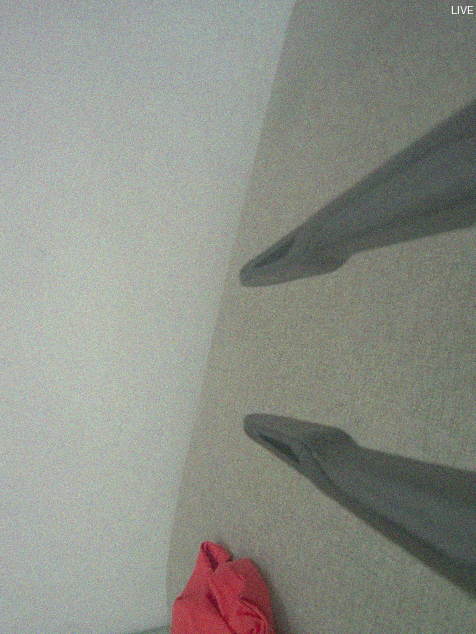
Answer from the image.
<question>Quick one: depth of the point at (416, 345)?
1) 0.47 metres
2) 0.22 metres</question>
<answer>2</answer>
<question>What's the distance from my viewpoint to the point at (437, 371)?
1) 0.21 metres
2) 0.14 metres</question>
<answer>1</answer>
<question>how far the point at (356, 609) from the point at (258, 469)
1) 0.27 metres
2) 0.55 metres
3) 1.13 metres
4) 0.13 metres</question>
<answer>4</answer>
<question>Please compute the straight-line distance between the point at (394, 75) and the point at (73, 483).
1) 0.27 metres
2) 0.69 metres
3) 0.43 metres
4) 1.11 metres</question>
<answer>2</answer>
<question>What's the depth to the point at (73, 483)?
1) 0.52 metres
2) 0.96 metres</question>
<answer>1</answer>
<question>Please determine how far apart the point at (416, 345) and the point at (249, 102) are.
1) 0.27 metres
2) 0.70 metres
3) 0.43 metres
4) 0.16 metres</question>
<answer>2</answer>
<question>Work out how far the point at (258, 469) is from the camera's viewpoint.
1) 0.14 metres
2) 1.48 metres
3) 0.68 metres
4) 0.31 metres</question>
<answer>4</answer>
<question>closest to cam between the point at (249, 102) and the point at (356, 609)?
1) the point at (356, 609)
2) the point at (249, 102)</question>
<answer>1</answer>
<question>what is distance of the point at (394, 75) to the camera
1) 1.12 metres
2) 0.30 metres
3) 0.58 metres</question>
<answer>2</answer>
